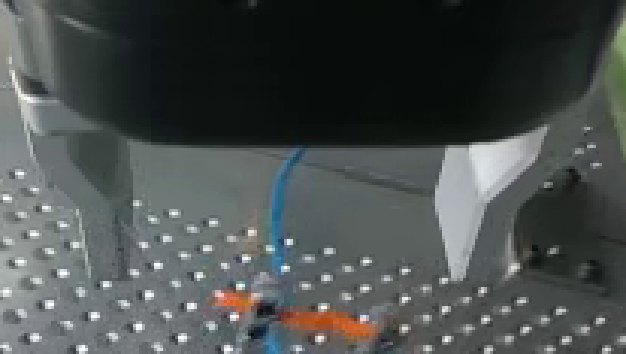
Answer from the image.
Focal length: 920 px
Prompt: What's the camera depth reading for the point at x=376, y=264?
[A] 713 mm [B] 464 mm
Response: B

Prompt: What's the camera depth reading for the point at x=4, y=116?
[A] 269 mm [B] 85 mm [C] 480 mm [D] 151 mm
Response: C

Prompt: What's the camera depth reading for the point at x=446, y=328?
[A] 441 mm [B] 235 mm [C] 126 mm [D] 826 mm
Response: A

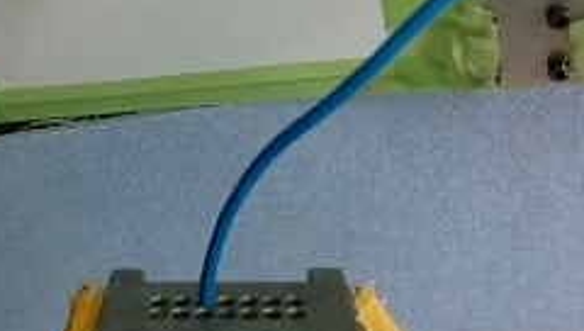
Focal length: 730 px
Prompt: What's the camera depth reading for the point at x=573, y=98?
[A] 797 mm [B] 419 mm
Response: B

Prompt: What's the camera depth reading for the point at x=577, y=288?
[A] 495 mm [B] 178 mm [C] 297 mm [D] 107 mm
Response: A

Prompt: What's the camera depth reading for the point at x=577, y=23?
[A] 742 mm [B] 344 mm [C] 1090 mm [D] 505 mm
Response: B

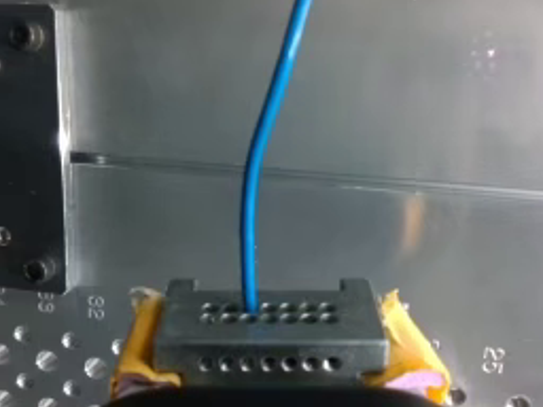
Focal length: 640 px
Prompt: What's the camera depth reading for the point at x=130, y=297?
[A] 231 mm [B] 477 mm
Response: A

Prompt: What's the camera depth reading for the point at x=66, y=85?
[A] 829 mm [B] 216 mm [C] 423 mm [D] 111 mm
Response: B

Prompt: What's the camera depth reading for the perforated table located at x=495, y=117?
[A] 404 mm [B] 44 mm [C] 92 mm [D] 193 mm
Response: D

